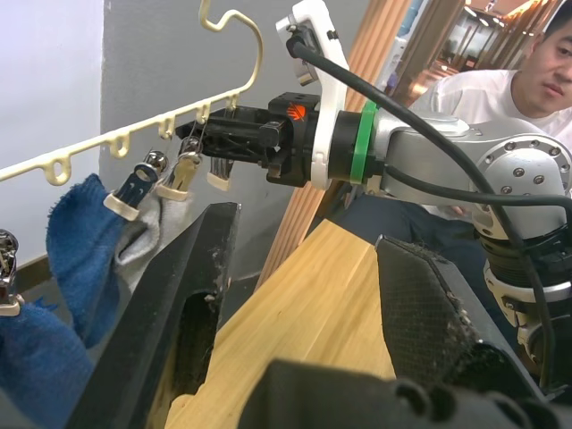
Of the spot at pixel (340, 77) and the spot at pixel (409, 172), nearest the camera position is the spot at pixel (340, 77).
The distance from the camera to the spot at pixel (396, 177) is 0.219 metres.
From the spot at pixel (525, 199) to the spot at pixel (340, 77) it is 0.127 metres.
